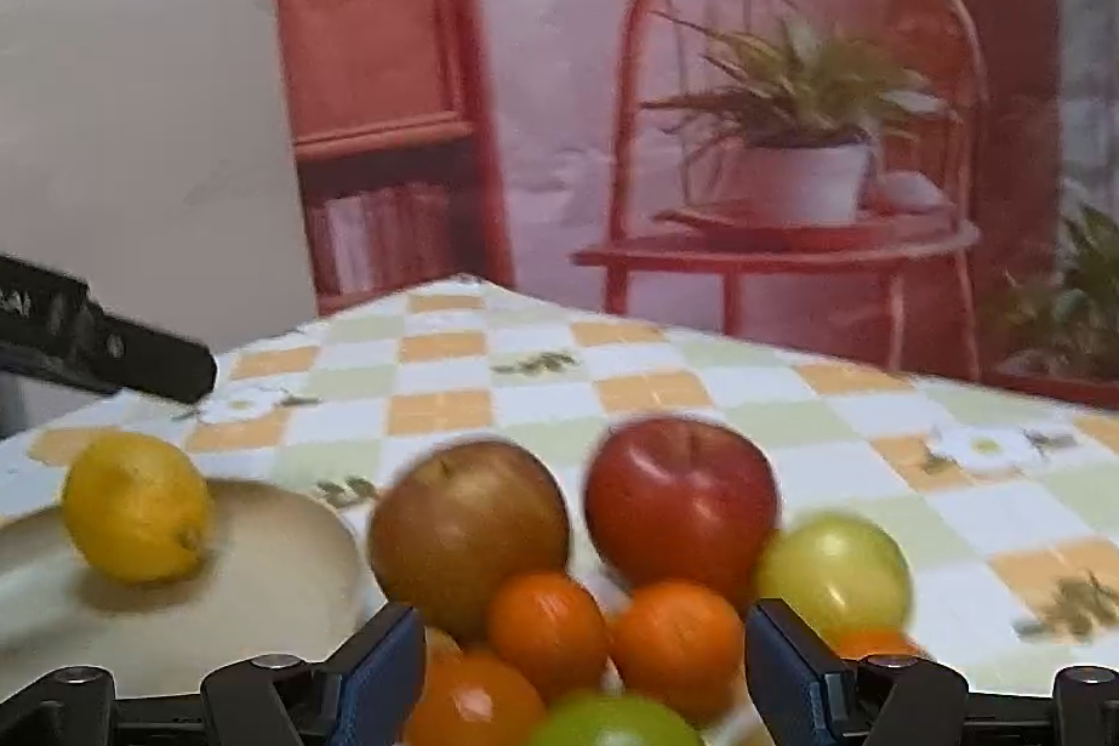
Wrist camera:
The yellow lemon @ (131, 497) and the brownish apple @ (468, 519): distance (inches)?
Approx. 5.4 inches.
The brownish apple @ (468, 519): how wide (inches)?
Approx. 2.5 inches.
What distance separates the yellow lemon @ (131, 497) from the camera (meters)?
Approx. 0.308 meters.
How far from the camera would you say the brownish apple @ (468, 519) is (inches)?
Approx. 10.8 inches.
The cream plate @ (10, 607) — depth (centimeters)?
Approx. 31.4 centimeters.
